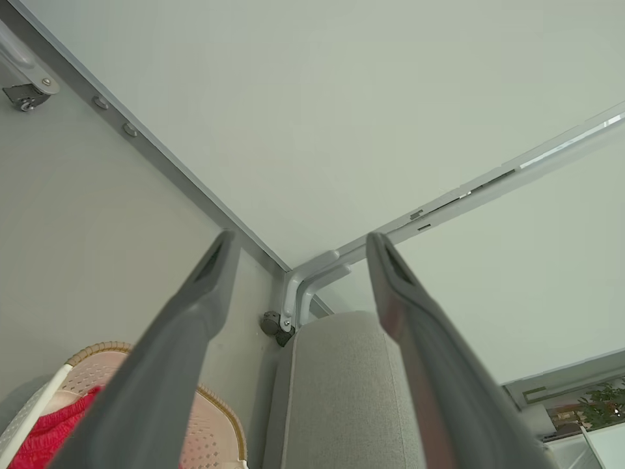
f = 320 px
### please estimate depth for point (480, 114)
696 millimetres

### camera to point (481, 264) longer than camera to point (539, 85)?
Yes

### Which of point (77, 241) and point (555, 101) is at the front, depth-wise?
Point (77, 241)

